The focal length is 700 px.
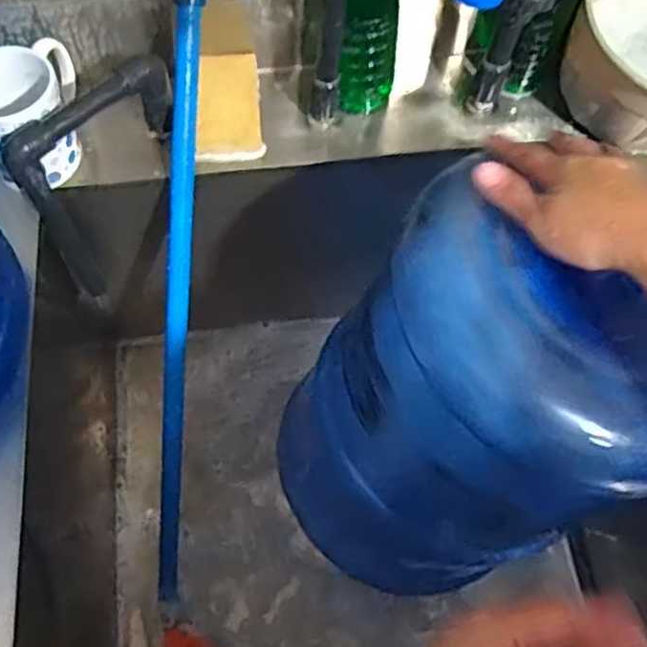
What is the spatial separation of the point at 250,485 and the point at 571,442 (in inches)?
19.53

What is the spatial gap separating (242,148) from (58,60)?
7.10 inches

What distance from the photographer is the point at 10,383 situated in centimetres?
48.7

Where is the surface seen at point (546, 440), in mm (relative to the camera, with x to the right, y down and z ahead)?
(127, 66, 416)

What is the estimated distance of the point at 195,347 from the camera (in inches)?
35.14

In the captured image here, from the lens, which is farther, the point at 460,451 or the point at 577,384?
the point at 460,451

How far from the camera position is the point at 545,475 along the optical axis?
1.458ft

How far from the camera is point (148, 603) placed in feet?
2.542

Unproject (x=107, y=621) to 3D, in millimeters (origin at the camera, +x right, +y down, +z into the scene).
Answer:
(-231, 317, 751)

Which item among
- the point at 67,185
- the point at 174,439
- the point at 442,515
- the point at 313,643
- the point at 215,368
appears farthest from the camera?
the point at 215,368

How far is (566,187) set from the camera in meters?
0.415

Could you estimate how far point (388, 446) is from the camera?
1.659 ft

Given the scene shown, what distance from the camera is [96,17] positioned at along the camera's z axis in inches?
22.99

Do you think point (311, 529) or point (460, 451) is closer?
point (460, 451)

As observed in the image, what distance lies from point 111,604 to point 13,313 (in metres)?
0.411

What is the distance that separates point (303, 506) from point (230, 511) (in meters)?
0.193

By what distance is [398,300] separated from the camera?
1.504 feet

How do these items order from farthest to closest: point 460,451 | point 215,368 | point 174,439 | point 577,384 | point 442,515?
point 215,368
point 174,439
point 442,515
point 460,451
point 577,384

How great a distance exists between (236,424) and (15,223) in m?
0.360

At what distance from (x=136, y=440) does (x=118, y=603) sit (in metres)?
0.179

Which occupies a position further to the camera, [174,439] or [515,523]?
[174,439]

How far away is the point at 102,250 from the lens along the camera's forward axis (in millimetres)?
794

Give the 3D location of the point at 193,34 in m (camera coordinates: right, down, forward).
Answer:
(-0.107, -0.239, 0.561)
